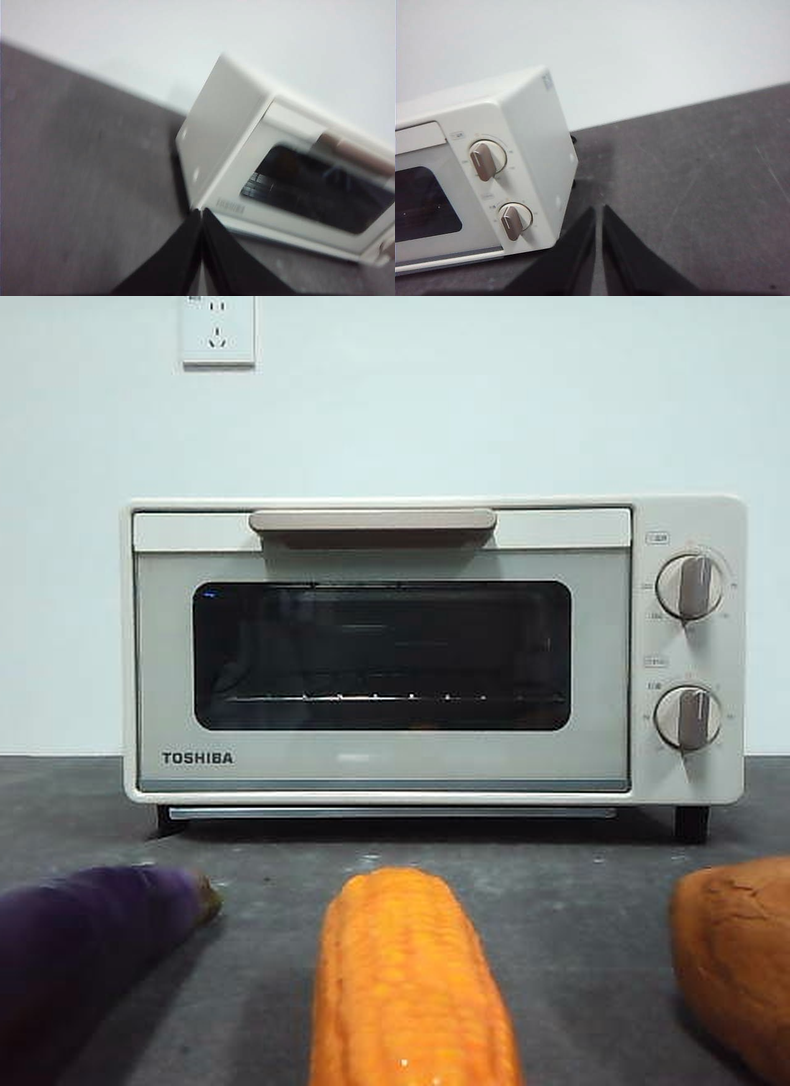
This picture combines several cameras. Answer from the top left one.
> Could you figure out which of the spot at pixel <246, 35> and the worktop at pixel <74, 186> is farther away?
spot at pixel <246, 35>
> Could you figure out which of the spot at pixel <34, 238> and the spot at pixel <205, 29> is farther away?
spot at pixel <205, 29>
> Could you figure out which of the spot at pixel <322, 28> and the spot at pixel <13, 242> is farther away?
spot at pixel <322, 28>
> Could you figure out which of the spot at pixel <223, 128> and the spot at pixel <41, 195> is farther away?
spot at pixel <223, 128>
